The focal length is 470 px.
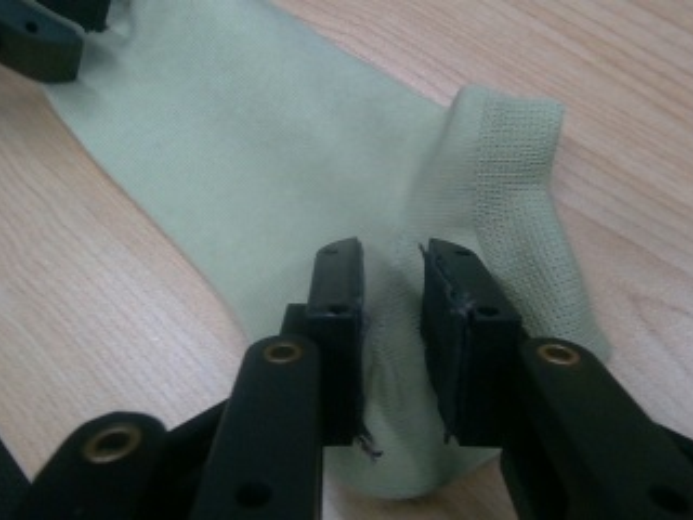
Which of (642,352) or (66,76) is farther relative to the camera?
(66,76)

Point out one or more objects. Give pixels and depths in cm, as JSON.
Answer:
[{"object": "ribbed cuff", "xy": [516, 185], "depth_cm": 9.6}, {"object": "sock", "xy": [245, 139], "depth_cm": 11.8}]

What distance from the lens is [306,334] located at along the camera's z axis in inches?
3.00

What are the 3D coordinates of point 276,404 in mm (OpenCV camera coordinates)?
(-9, 19, 61)

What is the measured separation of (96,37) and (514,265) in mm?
145

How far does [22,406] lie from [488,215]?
121 millimetres

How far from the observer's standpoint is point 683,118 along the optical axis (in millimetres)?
122

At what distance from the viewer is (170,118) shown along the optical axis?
0.14 metres

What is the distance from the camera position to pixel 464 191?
0.319 feet

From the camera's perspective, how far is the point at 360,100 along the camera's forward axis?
120 mm

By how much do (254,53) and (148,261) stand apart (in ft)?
0.21

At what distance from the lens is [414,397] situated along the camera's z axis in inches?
3.44

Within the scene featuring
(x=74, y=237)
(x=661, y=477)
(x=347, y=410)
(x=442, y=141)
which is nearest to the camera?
(x=661, y=477)

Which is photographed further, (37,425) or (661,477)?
(37,425)

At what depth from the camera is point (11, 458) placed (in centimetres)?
11.3

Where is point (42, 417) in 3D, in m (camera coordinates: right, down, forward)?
(-0.075, 0.039, 0.116)

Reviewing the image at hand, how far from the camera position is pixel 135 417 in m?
0.06

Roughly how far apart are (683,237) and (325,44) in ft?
0.36
